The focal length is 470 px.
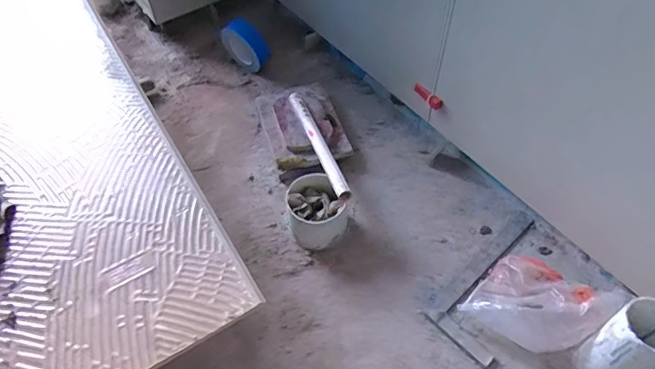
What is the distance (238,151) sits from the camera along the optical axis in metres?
1.03

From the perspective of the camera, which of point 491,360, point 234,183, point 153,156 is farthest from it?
point 234,183

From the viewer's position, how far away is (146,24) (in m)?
1.35

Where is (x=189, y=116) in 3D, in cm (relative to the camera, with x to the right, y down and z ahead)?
(-33.0, -16.3, 112.2)

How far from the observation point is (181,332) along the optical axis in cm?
41.8

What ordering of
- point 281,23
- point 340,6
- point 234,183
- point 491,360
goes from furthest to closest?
point 281,23
point 340,6
point 234,183
point 491,360

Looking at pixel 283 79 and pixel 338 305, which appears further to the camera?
pixel 283 79

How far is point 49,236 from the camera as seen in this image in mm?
489

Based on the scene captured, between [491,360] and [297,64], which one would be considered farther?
[297,64]

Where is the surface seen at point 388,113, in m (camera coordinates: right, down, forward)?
(0.140, -0.163, 1.081)

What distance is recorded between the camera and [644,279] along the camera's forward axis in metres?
0.78

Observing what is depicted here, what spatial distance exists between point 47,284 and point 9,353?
66 millimetres

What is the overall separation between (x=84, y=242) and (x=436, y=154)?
0.72 m

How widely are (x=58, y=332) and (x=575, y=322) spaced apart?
659 millimetres

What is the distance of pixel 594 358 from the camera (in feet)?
2.19

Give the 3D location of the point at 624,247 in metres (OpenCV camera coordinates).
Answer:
(0.506, 0.107, 0.800)

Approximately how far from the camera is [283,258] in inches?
33.96

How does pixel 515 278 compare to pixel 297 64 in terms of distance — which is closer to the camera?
pixel 515 278

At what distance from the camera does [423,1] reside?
101.5 cm

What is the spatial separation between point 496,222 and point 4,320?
2.539ft

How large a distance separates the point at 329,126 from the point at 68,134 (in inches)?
21.37

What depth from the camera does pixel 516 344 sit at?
2.440ft

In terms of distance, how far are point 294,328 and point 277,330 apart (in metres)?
0.03
